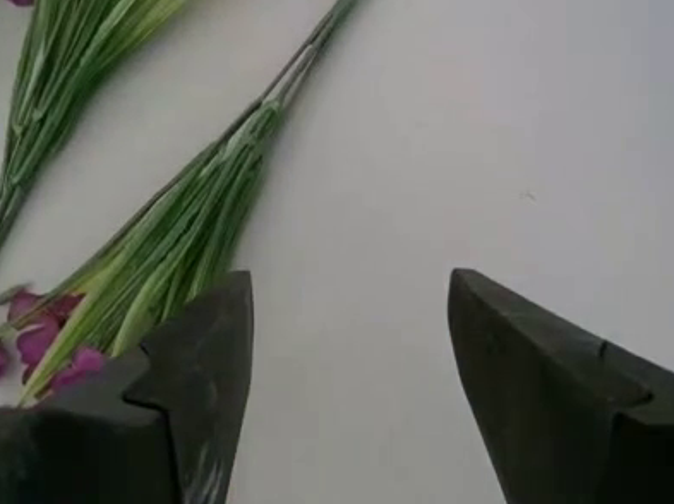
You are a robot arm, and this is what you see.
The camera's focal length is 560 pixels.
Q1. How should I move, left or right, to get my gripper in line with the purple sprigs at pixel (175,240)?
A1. I'm going with left.

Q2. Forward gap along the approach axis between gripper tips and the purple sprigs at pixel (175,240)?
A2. Approx. 9.9 centimeters.

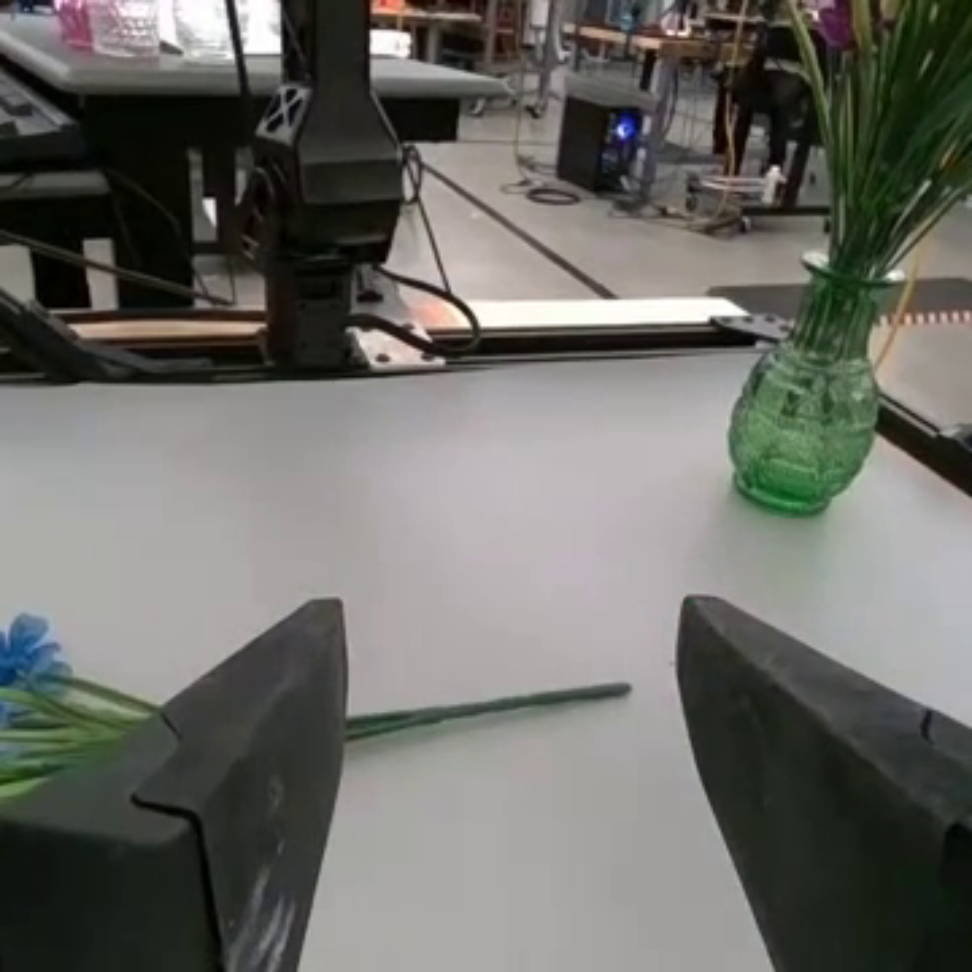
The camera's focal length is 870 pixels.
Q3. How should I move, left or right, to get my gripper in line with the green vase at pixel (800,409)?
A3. I'm going with right.

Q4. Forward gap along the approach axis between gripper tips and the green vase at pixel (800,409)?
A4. Approx. 34.6 centimeters.

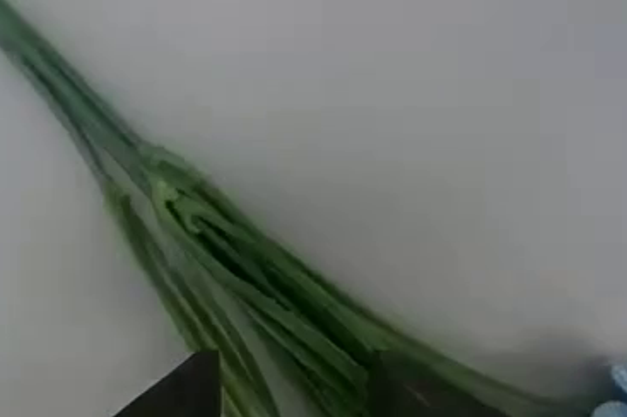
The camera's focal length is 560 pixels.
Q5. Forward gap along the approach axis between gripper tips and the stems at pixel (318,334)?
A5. Approx. 1.0 centimeters.

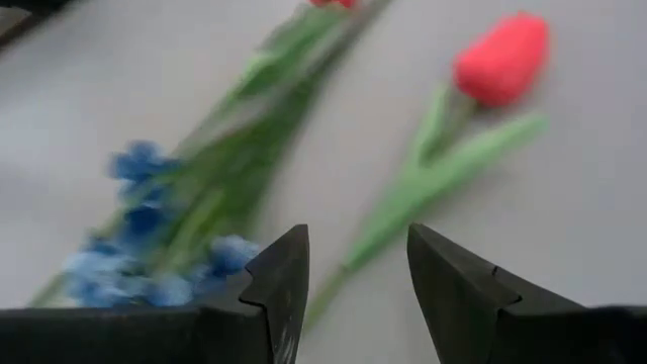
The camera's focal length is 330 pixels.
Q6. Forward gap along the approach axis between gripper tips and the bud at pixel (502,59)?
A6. Approx. 6.2 centimeters.

